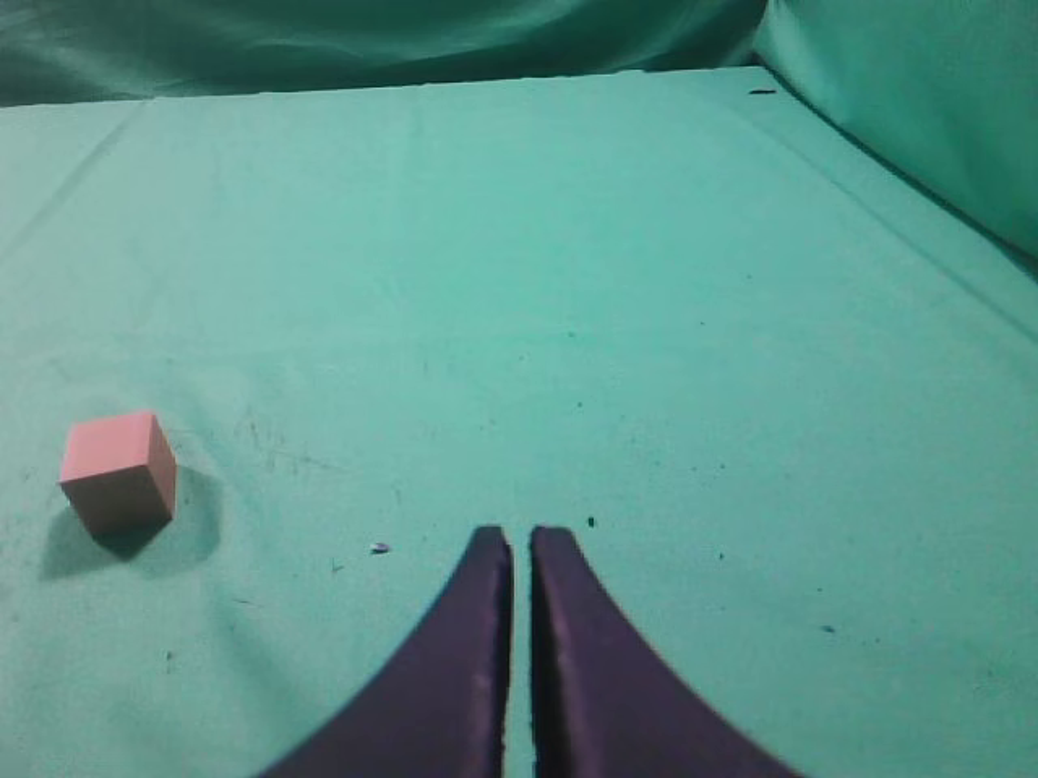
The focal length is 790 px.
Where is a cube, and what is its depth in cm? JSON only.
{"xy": [119, 470], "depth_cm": 28.4}
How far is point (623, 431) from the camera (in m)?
0.328
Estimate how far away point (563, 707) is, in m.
0.074
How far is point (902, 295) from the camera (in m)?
0.395
